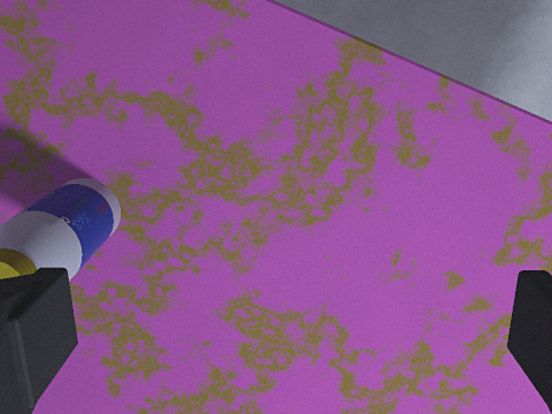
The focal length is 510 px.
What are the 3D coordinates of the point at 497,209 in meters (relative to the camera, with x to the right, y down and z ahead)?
(0.149, 0.002, 0.340)

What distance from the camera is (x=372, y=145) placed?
32.9 cm

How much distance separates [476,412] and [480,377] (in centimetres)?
3.2

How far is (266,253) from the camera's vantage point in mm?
355

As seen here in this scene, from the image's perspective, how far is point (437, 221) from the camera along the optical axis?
34.4 cm

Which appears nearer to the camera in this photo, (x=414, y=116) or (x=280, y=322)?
(x=414, y=116)

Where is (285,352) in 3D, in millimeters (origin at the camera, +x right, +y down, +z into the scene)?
(7, 108, 380)

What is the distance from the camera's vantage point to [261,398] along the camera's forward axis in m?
0.39

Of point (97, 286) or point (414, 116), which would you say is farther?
point (97, 286)

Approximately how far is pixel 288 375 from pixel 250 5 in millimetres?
262

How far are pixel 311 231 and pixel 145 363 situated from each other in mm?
163

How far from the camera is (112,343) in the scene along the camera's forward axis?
38.2 centimetres

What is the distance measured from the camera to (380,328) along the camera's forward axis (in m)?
0.37

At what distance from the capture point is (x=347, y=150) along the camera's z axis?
0.33 metres

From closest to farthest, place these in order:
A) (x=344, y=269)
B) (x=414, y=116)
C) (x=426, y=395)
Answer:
(x=414, y=116), (x=344, y=269), (x=426, y=395)

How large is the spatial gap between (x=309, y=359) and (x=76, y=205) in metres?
0.20

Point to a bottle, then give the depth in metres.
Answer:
(51, 234), 0.265 metres

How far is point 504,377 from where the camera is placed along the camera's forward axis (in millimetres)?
382
